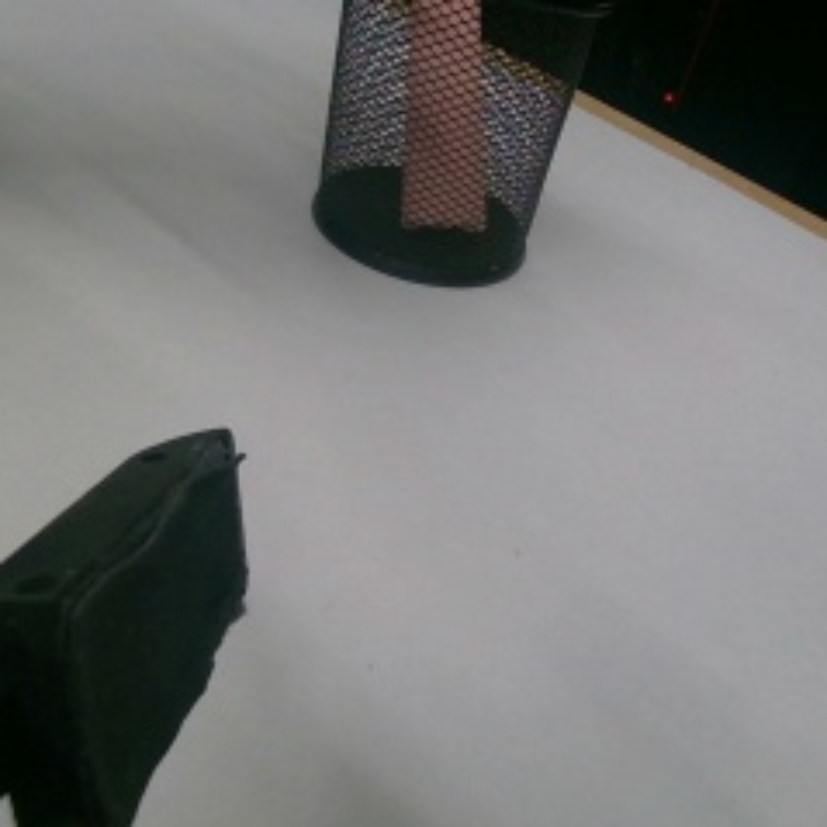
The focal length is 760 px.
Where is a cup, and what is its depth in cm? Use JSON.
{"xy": [448, 140], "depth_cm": 23.6}
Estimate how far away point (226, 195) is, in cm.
27.5
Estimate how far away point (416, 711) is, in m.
0.15
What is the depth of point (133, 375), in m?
0.19
